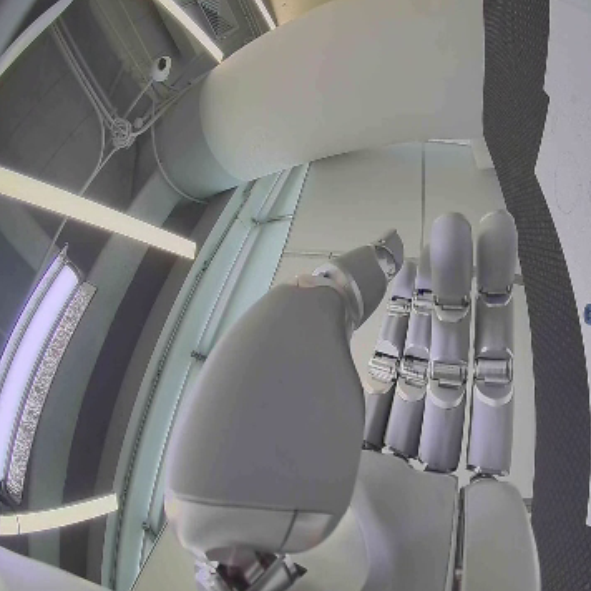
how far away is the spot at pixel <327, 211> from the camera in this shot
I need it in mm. 1555mm.
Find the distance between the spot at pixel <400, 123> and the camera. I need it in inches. 38.1in.
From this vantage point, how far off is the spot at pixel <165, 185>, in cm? 175.6cm.
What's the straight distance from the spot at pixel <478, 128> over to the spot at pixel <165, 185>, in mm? 2233mm.
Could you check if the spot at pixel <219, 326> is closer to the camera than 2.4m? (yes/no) Yes.
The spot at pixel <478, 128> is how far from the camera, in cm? 76.3cm.
